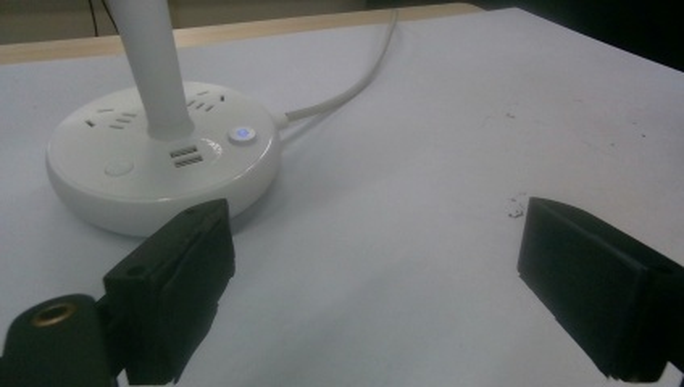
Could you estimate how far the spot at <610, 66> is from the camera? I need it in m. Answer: about 0.446 meters
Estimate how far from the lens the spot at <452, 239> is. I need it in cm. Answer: about 19.8 centimeters
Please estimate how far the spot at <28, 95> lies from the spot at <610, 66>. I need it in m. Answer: about 0.612 meters
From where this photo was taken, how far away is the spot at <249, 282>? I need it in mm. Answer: about 162 millimeters
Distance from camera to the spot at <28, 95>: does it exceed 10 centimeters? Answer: yes
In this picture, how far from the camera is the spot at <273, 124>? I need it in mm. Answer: about 210 millimeters
